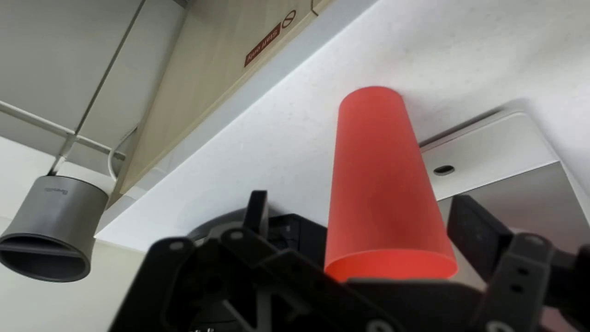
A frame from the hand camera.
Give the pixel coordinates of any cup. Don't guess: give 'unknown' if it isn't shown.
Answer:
(382, 180)
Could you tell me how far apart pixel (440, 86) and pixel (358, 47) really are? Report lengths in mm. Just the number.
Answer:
82
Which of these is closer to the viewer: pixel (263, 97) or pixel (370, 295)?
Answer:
pixel (370, 295)
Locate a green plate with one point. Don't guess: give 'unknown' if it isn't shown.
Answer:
unknown
